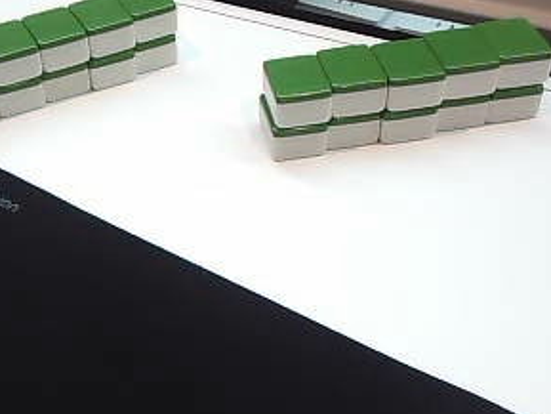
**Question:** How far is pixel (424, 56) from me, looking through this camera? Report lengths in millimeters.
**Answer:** roughly 526 mm

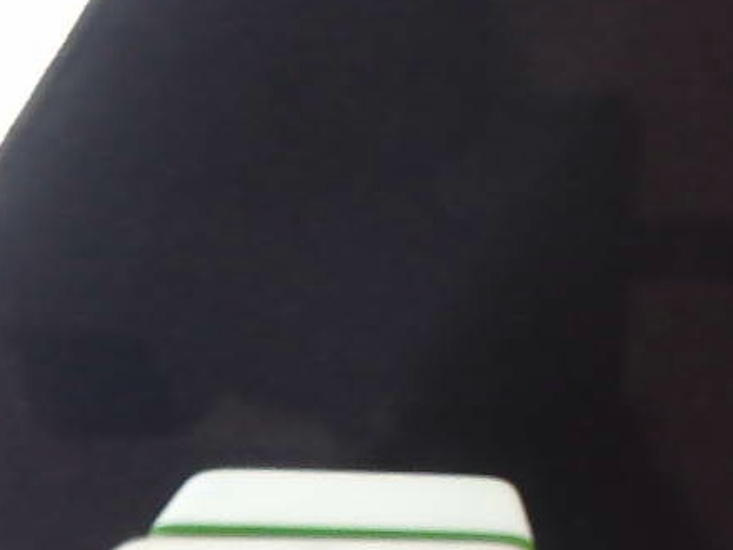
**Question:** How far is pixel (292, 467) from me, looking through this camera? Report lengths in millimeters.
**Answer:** roughly 163 mm

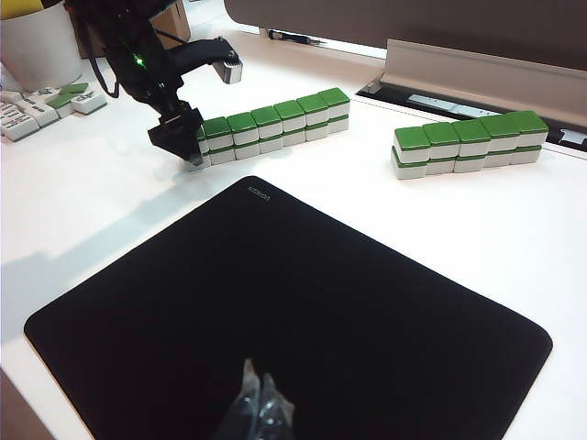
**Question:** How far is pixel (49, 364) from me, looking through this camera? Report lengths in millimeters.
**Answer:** roughly 349 mm

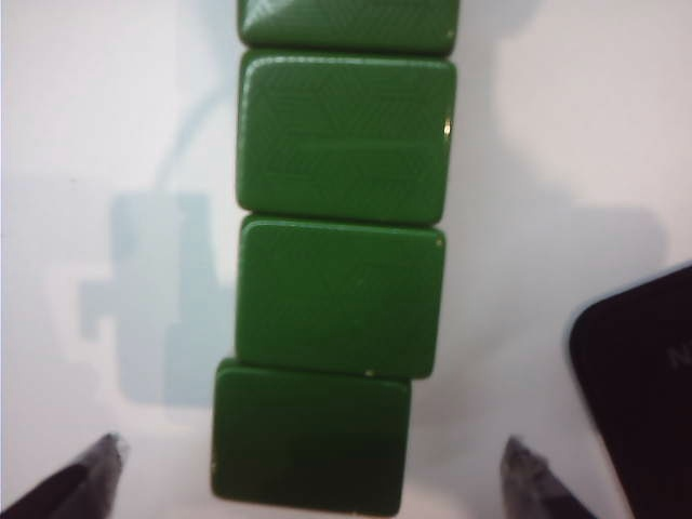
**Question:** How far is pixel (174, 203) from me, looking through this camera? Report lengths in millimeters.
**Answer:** roughly 147 mm

